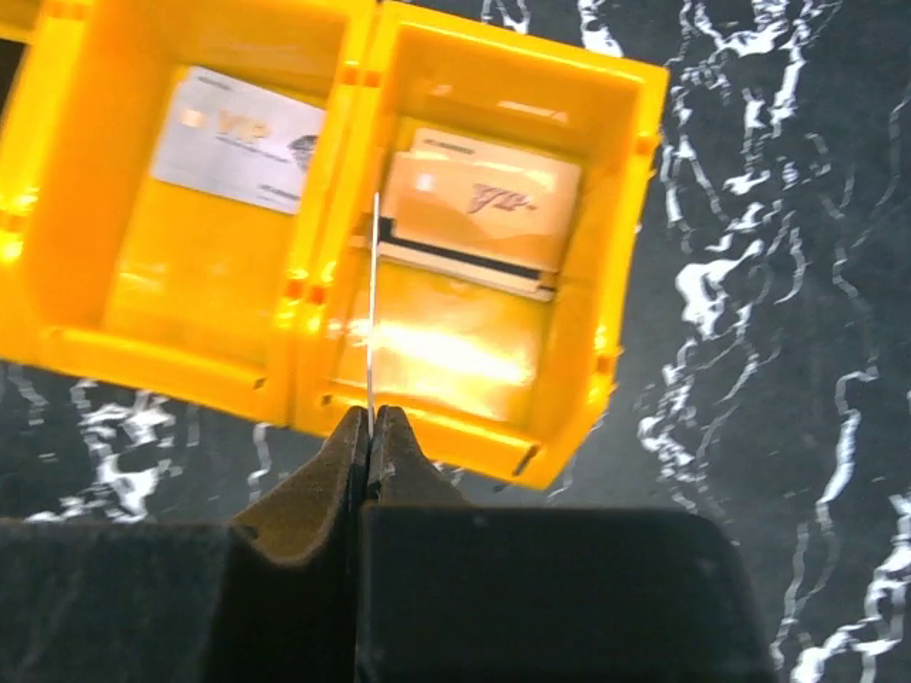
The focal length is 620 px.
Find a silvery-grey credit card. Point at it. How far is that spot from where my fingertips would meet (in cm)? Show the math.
Where the fingertips would meet: pixel (372, 421), depth ≈ 14.9 cm
Silvery-grey credit card: pixel (242, 131), depth ≈ 31.5 cm
Forward = object depth − fingertip depth = 31.5 − 14.9 = 16.6 cm
Right of the fingertips ≈ -7.5 cm
Down from the fingertips ≈ -12.8 cm
Distance = √(forward² + right² + down²) = √(16.6² + (-7.5)² + (-12.8)²) = 22.3 cm
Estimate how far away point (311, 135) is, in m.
0.315
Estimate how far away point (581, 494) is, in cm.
30.9
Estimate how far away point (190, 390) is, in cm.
27.4
